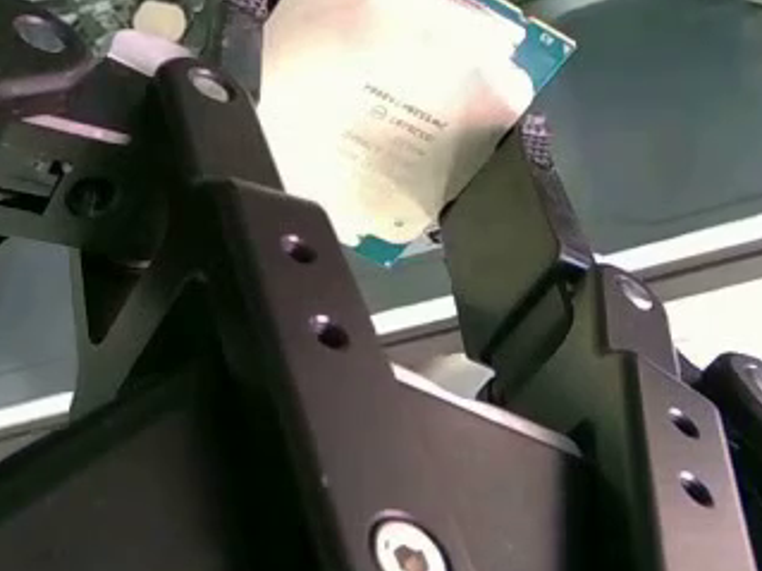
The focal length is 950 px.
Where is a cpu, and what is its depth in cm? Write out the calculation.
Position in the image: (407, 103)
Edge pixels: (263, 25), (487, 159)
Size in the image = sqrt((487 - 263)^2 + (159 - 25)^2) = 261 px
Physical size: about 4.2 cm
Depth = focal length * physical size / size in the image = 950 * 4.2 / 261 = 15.3 cm
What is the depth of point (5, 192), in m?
0.11
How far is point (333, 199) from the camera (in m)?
0.15
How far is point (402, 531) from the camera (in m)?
0.07
